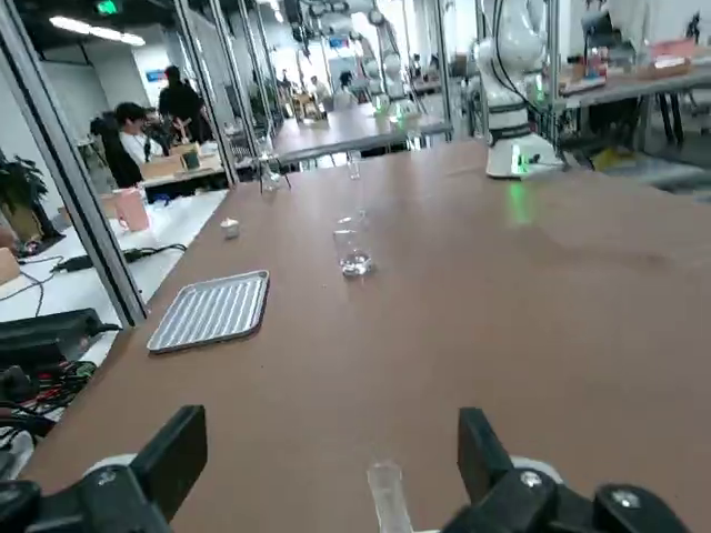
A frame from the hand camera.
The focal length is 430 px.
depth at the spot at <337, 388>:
57.2 cm
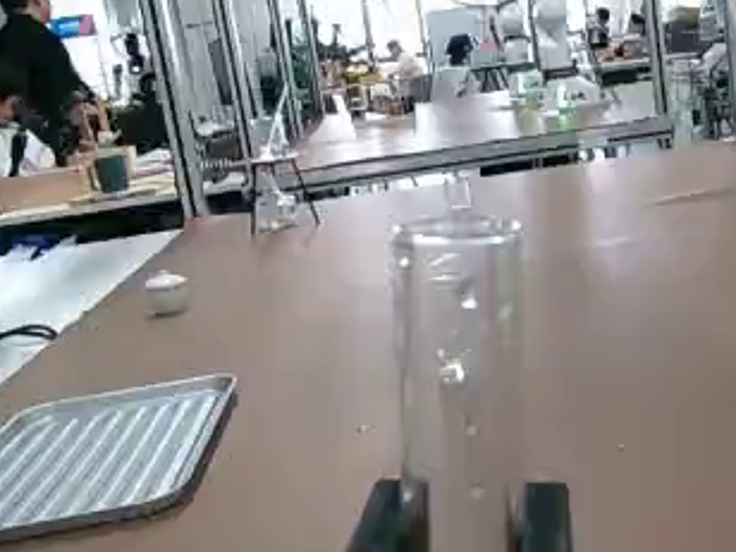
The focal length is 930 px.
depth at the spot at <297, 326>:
105.6 cm
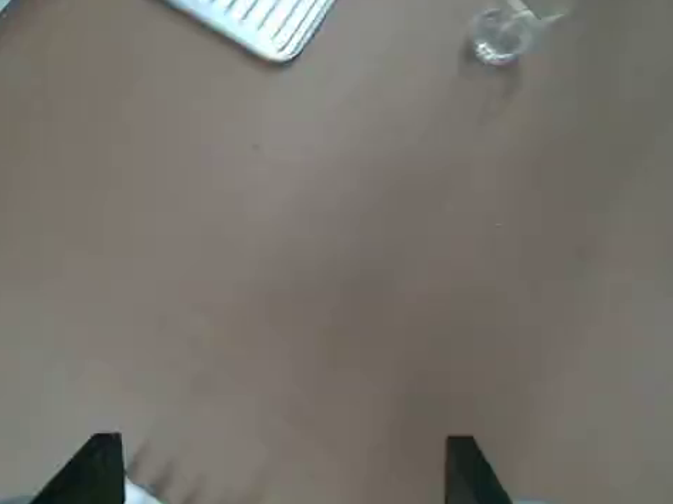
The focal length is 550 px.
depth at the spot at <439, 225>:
62.0 cm
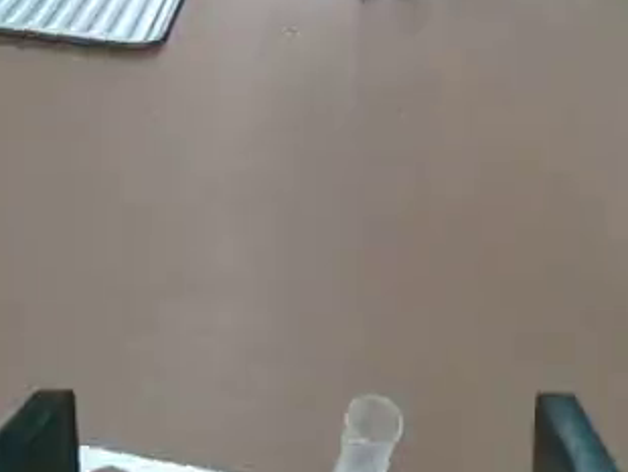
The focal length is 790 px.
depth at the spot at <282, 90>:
69.4 cm
